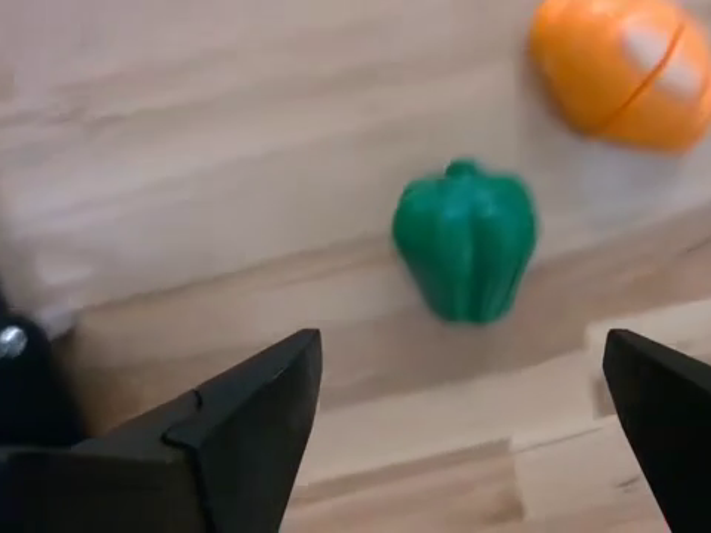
| tool tip to the green pepper | 4.8 centimeters |
| tool tip to the orange fruit | 10.5 centimeters |
